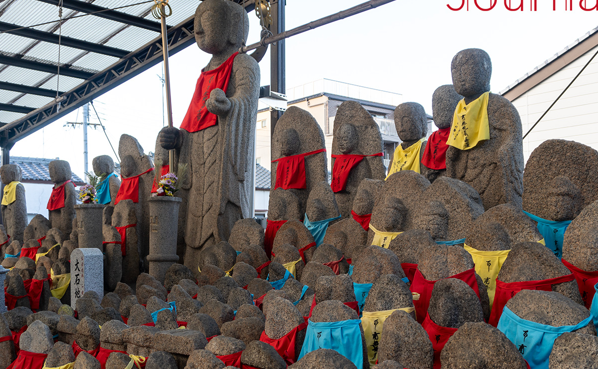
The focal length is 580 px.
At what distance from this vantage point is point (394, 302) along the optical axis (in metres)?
2.57

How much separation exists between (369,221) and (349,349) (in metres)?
1.72

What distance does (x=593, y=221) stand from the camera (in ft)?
8.36

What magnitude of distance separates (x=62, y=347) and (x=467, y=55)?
301 cm

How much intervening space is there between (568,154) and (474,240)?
73 centimetres

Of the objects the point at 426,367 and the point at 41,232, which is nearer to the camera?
the point at 426,367

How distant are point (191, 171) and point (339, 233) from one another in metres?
1.96

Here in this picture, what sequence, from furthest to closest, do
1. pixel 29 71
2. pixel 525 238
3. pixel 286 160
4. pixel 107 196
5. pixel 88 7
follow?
pixel 29 71, pixel 88 7, pixel 107 196, pixel 286 160, pixel 525 238

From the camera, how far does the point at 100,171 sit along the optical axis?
6.34m

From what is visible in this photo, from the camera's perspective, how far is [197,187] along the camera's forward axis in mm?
5369

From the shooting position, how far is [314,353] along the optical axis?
227 cm

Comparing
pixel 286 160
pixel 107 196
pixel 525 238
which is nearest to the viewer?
pixel 525 238

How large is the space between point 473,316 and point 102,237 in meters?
3.69

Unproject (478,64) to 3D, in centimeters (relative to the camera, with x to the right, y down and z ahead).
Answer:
(116, -77, 372)

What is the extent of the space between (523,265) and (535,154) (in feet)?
3.02

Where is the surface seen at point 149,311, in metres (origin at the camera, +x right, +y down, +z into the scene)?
(-0.93, 0.79, 3.65)

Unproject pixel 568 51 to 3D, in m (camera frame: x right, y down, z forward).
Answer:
(3.89, -1.92, 8.24)

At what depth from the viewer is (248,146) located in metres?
5.38

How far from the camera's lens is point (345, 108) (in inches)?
198

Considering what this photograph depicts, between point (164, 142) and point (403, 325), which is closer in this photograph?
point (403, 325)

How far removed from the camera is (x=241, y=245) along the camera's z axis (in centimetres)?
482

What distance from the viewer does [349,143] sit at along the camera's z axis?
4884mm

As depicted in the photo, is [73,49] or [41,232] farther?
[73,49]
